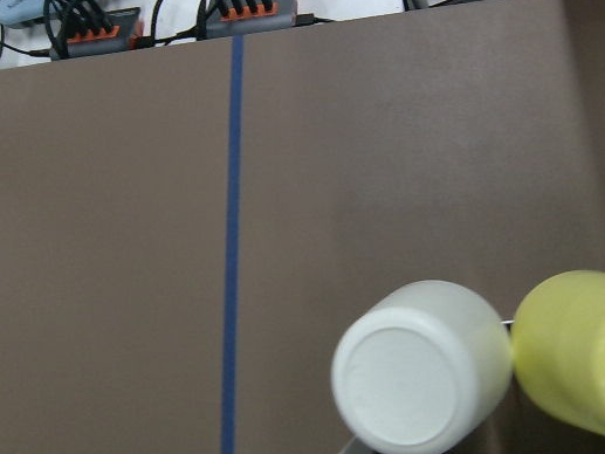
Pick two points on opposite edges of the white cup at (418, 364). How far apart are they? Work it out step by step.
Physical span ≈ 5.7 cm
Edge pixels: (372, 309), (472, 430)
Apparent span = √((472 − 372)² + (430 − 309)²) = 157 px
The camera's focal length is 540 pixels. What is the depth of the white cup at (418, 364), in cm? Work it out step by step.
Distance = focal length × physical span / apparent span = 540 × 5.7 / 157 = 19.6 cm
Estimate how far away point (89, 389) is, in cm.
39.7
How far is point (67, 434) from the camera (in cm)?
39.2
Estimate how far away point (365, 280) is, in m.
0.375
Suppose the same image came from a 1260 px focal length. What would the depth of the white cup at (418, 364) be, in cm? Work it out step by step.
Distance = focal length × physical span / apparent span = 1260 × 5.7 / 157 = 45.7 cm
